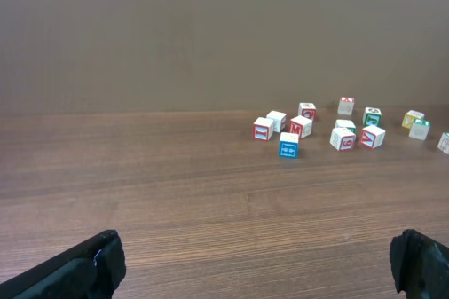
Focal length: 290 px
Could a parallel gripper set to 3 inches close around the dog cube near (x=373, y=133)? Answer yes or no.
Yes
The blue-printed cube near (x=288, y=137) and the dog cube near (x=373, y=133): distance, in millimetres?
Around 156 millimetres
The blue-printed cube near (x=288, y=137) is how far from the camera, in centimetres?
Around 46.8 centimetres
